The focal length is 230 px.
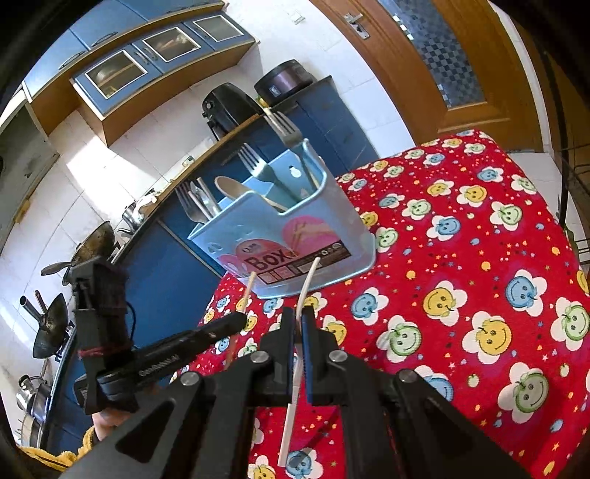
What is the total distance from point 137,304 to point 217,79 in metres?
1.506

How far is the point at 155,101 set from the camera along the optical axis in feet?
2.832

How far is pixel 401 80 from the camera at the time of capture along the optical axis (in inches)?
33.35

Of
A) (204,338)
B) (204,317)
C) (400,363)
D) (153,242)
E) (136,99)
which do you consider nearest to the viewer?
(400,363)

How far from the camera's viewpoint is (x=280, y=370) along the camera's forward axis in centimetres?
7.7

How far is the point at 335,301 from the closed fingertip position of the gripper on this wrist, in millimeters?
119

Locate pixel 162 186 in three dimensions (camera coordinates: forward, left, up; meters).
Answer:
(1.033, 0.721, 0.380)

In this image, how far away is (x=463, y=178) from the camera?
8.51 inches

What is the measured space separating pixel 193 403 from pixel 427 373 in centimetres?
15.1

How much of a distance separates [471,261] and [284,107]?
3.423 ft

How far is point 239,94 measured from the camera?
0.922m

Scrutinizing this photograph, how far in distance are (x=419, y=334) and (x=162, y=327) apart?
73.5 cm

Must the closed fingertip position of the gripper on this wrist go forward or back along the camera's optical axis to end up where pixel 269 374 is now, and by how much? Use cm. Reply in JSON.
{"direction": "back", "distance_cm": 5.3}

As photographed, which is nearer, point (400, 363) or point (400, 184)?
point (400, 363)

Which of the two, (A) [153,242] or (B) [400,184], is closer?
(B) [400,184]

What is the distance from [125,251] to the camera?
0.539m

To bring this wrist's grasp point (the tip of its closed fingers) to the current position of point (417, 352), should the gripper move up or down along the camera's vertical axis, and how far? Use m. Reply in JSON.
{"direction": "down", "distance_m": 0.037}

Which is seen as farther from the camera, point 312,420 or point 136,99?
point 136,99

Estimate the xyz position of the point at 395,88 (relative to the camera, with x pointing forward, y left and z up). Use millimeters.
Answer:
(911, -554, 932)

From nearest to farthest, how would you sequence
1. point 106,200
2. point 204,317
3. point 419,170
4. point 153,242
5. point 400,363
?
point 400,363 < point 419,170 < point 204,317 < point 153,242 < point 106,200

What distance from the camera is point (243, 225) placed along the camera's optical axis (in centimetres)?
22.5

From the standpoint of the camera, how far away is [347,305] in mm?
224

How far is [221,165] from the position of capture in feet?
2.410

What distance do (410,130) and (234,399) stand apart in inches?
58.09

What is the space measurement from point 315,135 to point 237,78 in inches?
35.53

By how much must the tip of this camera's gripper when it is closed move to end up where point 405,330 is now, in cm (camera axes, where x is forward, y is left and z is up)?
(3.4, -8.9, -2.5)

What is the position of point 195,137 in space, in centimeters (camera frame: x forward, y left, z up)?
(112.0, 60.0, 71.2)
